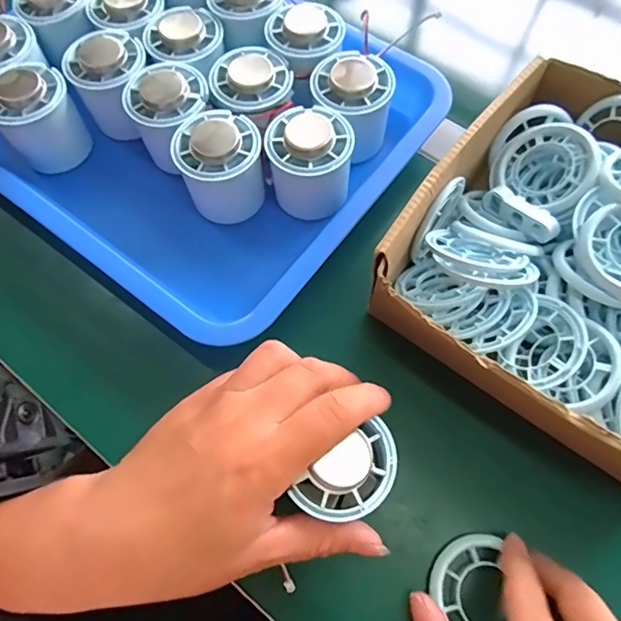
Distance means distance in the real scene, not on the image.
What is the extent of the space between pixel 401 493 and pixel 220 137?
234 mm

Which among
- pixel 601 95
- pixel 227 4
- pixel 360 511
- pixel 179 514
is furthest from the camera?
pixel 227 4

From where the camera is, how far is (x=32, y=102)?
0.315 metres

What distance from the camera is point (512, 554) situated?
244 millimetres

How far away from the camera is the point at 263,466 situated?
207mm

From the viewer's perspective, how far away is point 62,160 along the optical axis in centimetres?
35.6

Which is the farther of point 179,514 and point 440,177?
point 440,177

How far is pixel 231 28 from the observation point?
34.9 cm

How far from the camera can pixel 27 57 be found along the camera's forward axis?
338mm

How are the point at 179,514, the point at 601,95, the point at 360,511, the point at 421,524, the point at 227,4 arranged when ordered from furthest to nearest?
1. the point at 227,4
2. the point at 601,95
3. the point at 421,524
4. the point at 360,511
5. the point at 179,514

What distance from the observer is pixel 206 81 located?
325mm

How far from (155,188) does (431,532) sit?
31.1 centimetres

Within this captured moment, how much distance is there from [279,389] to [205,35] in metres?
0.258

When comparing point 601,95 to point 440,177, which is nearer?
point 440,177

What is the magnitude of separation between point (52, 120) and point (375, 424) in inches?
11.28

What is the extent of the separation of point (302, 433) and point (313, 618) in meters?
0.110

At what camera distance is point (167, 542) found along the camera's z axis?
20.1 cm

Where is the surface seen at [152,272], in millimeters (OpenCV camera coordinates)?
(-129, -31, 401)

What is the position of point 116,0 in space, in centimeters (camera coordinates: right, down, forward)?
(-14.0, -22.5, 35.4)

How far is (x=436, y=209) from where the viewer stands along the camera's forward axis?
278 millimetres

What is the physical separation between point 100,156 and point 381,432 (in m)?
0.293

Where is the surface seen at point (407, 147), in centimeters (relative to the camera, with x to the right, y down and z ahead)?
(6.5, -10.9, 32.6)

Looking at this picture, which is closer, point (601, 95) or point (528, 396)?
point (528, 396)
